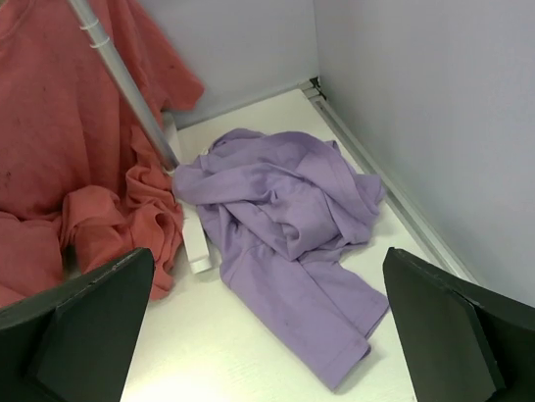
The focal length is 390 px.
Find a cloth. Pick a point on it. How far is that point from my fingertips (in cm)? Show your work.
Where the fingertips would meet: at (266, 256), depth ≈ 14.9 cm
Cloth: at (283, 204), depth ≈ 50.8 cm
Forward = object depth − fingertip depth = 50.8 − 14.9 = 35.9 cm
Right of the fingertips ≈ 2.3 cm
Down from the fingertips ≈ -1.8 cm
Distance = √(forward² + right² + down²) = √(35.9² + 2.3² + (-1.8)²) = 36.0 cm
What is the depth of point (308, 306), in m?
0.451
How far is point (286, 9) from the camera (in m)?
0.677
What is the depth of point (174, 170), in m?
0.590
